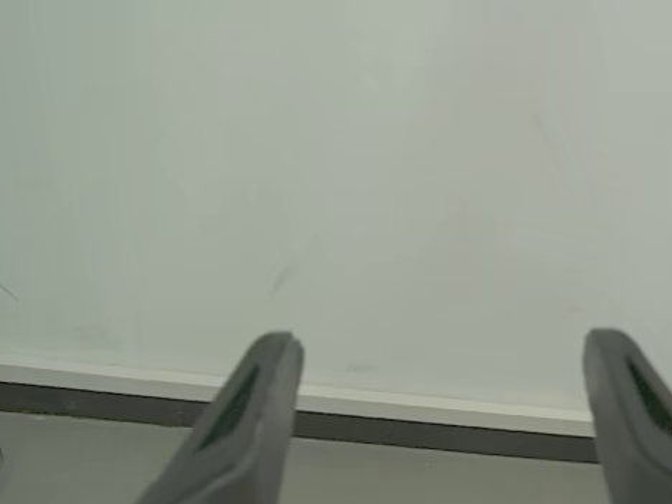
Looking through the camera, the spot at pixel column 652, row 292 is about sixty-four centimetres away.
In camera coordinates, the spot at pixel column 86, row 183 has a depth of sixty-four centimetres.
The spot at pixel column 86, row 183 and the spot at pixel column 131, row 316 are fourteen centimetres apart.
